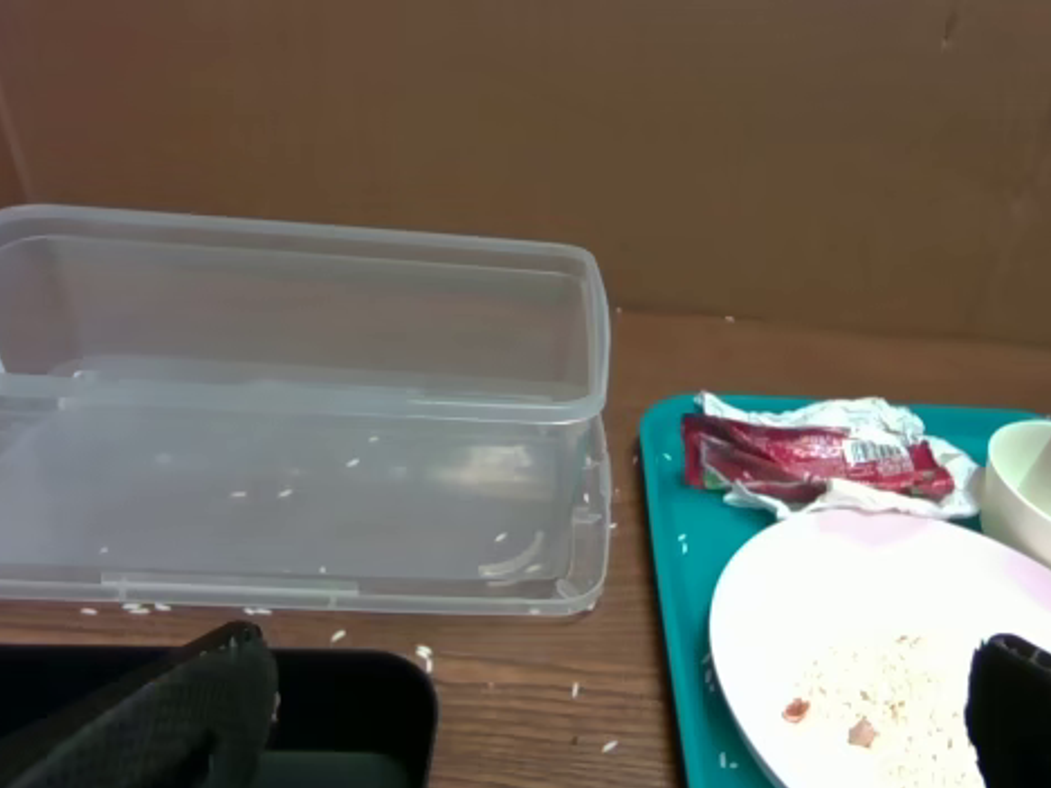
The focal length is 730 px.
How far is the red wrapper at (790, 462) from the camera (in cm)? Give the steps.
Actual size ≈ 13.6 cm
Endpoints: (685, 452), (950, 478)
Size in pixels = √((950 − 685)² + (478 − 452)²) = 266 px
Distance = focal length × actual size / size in pixels = 730 × 13.6 / 266 = 37.3 cm
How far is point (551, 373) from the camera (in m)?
0.457
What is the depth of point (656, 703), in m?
0.285
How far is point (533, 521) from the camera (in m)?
0.317
